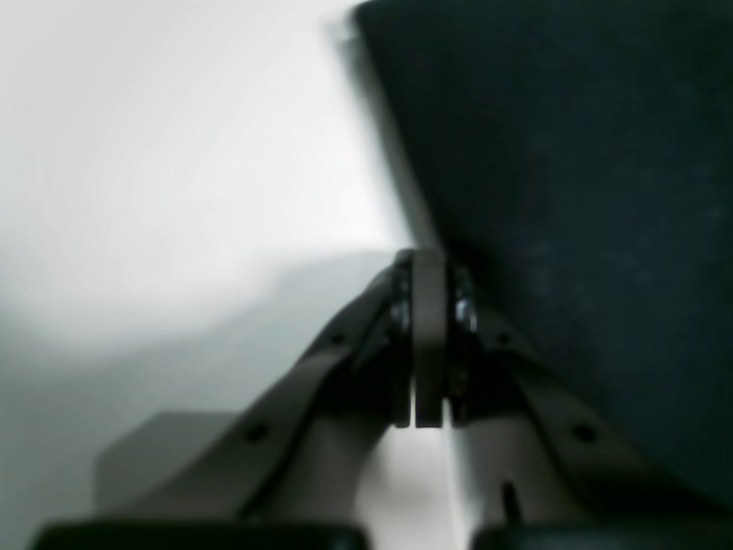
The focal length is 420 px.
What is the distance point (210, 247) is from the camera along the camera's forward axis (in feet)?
0.419

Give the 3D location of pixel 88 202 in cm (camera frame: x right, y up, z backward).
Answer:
(-7.9, 2.1, -13.0)

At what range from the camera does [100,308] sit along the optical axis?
0.129 metres

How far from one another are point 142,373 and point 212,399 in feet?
0.069

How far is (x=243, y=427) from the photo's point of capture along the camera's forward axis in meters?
0.067

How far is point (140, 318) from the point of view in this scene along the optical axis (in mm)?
129

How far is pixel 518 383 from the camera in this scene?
0.070 m

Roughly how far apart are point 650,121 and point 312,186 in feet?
0.409

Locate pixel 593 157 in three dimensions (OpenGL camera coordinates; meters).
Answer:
(0.081, 0.042, -0.139)

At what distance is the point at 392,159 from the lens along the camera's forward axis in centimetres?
13.0

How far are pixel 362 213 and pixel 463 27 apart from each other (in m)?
0.075

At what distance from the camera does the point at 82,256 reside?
0.130 metres

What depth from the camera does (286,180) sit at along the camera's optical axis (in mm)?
130

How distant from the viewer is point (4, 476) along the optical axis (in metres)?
0.128

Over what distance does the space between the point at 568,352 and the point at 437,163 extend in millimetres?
76

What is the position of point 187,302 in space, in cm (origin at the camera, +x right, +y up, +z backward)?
(-5.1, -0.8, -12.8)

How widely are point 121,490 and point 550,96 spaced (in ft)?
0.603

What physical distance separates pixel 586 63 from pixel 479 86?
4.2 cm
